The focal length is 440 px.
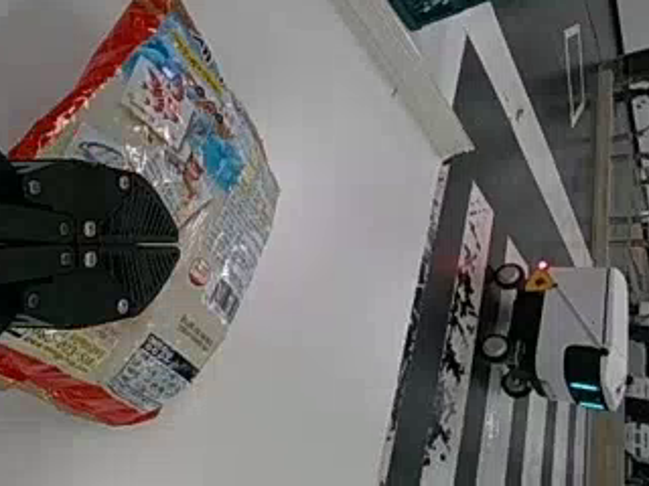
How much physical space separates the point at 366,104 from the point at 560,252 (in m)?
4.688

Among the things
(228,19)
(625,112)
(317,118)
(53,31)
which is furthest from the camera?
(625,112)

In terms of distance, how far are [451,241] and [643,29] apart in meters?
7.933

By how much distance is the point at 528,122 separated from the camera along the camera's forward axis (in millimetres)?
3754

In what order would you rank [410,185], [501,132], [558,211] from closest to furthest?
[410,185], [501,132], [558,211]

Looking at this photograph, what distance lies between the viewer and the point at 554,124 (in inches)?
177.46

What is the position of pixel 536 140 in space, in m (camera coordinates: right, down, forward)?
(1.898, -0.921, 3.969)

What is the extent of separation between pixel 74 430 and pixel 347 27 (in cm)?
42.7

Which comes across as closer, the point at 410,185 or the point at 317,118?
the point at 317,118

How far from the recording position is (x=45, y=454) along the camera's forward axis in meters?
0.227

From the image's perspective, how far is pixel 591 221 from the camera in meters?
5.994

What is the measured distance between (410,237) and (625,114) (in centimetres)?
920.9

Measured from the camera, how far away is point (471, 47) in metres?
2.816

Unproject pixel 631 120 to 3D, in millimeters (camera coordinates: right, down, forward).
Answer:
(5485, -2197, 7912)

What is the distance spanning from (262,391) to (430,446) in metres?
2.130

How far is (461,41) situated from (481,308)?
92.30 inches

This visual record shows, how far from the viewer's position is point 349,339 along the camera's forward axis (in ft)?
1.437

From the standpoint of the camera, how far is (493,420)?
2874 millimetres

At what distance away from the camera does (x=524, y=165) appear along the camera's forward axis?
3.639 m

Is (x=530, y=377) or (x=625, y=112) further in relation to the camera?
(x=625, y=112)

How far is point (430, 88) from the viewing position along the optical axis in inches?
20.55

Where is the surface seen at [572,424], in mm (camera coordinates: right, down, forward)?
(2643, 1935, 4720)

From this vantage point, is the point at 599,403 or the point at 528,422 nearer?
the point at 599,403
